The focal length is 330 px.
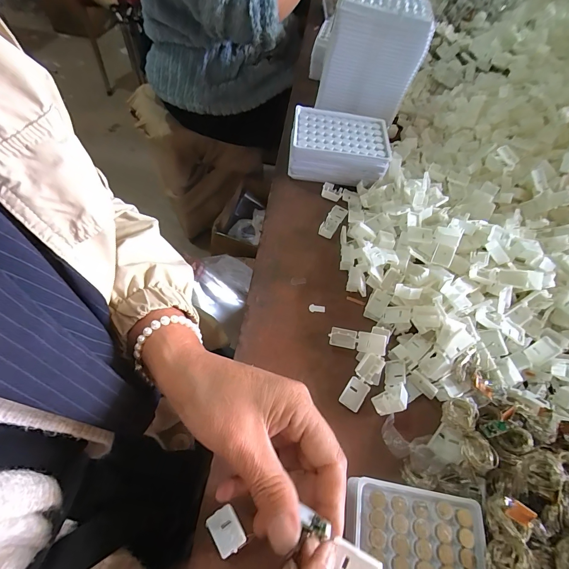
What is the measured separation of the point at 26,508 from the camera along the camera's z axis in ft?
0.59

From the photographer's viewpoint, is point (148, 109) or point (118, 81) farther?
point (118, 81)

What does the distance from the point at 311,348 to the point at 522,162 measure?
37.1cm

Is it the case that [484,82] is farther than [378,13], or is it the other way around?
[484,82]

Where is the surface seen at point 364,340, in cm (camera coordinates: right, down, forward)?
(7.9, 5.5, 32.0)

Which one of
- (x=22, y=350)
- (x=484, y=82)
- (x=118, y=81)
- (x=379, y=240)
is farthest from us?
(x=118, y=81)

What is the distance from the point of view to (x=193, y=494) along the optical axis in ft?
1.17

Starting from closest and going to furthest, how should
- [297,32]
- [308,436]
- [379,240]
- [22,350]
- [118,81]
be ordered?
[22,350], [308,436], [379,240], [297,32], [118,81]

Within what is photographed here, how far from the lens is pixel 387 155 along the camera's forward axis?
426mm

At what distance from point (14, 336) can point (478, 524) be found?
32.3 centimetres

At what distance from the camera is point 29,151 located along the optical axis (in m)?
0.18

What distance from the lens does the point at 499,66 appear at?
542 mm

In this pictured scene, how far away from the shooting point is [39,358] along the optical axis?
17.7 cm

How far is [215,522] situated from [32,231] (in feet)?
0.76

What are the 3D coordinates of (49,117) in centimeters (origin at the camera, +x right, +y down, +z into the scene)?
(-13.1, -9.3, 18.1)

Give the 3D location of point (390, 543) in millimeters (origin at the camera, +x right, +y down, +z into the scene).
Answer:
(74, 180, 226)

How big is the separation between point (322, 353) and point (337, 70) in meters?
0.46

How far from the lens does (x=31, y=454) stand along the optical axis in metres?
0.20

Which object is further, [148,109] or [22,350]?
[148,109]

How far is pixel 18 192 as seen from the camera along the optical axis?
18.2 cm

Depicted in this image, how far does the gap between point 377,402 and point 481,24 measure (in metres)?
0.82

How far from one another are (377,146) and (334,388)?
0.32m

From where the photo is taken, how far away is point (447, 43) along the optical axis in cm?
59.5
